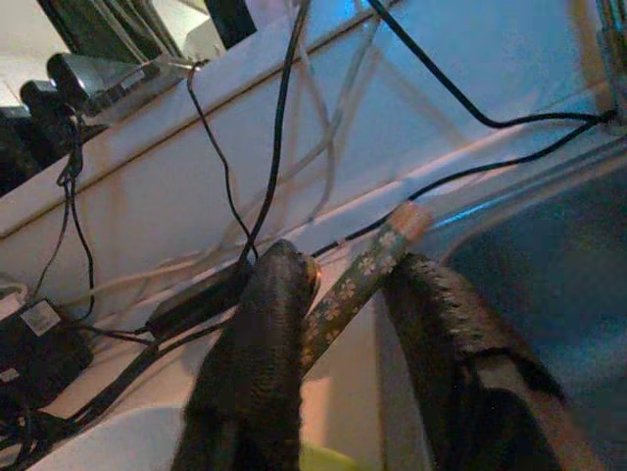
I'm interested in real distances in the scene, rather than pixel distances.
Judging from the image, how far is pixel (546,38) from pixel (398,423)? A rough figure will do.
Roughly 36 cm.
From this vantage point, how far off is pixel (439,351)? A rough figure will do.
Roughly 7 cm.
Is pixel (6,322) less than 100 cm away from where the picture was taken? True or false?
True.
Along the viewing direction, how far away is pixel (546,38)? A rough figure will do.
Roughly 36 cm.
